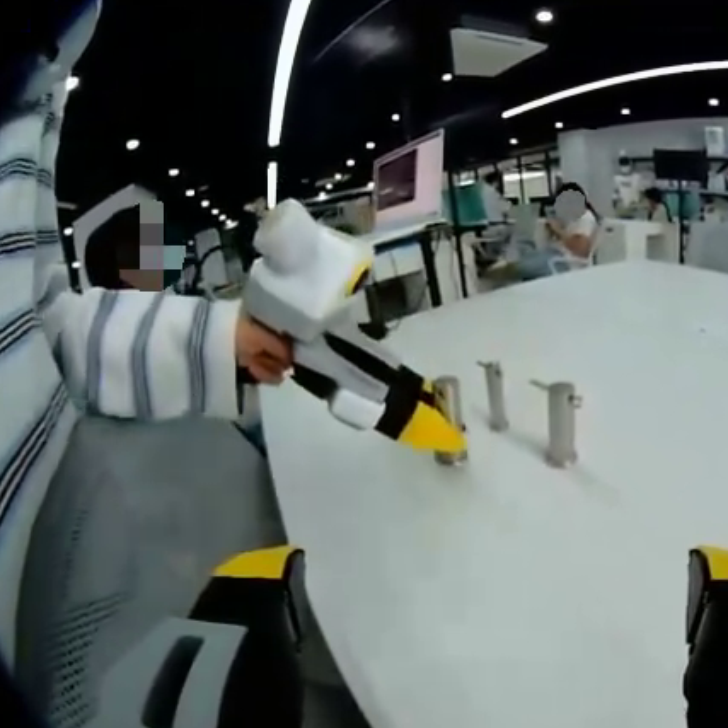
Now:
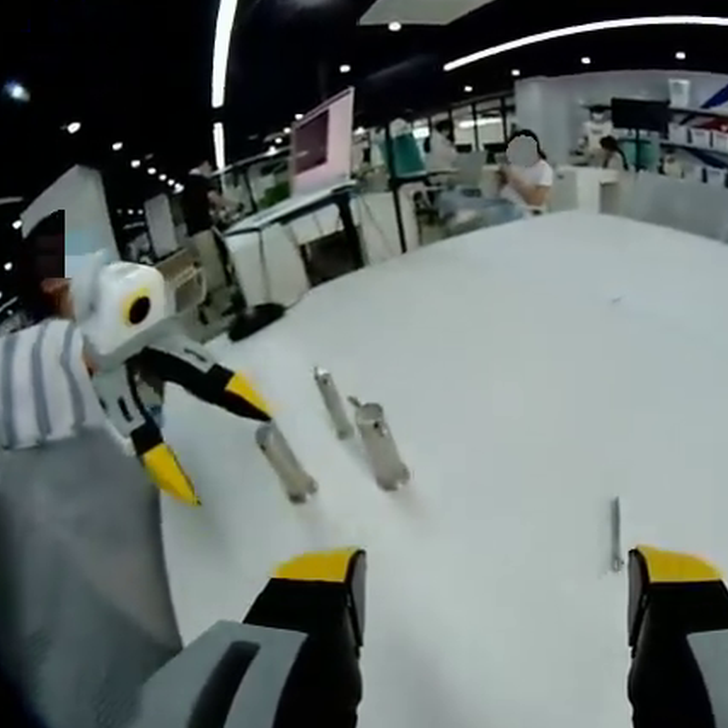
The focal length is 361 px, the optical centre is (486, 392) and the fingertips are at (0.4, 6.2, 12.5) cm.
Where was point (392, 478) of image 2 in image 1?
[563, 457]
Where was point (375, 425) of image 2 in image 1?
[570, 397]
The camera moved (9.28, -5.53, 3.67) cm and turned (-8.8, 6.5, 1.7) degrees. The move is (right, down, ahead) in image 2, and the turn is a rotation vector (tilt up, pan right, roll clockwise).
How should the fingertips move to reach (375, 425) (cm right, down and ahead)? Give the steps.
Same point in image 1: (570, 397)
Lens distortion: small
Without the rotation = (570, 397) rotated by (8.8, -6.5, -1.7) degrees = (528, 340)
Parallax in x = 528 − 375 = 153 px
Pixels from centre = 528 − 486 = 42 px
Depth = (focal length × move right − pixels from centre × move ahead) / parallax = (361 × 9.28 − 42 × 3.67) / 153 = (3350.08 − 154.14) / 153 = 3195.94 / 153 = 20.9 cm
Right of the camera ≈ -6.7 cm
Down from the camera ≈ 2.0 cm
From the fingertips = (right, down, depth) − fingertips = (-6.7, 2.0, 20.9) − (0.4, 6.2, 12.5) = (-7.1, -4.2, 8.4) cm
Would the fingertips close on that exact spot? no
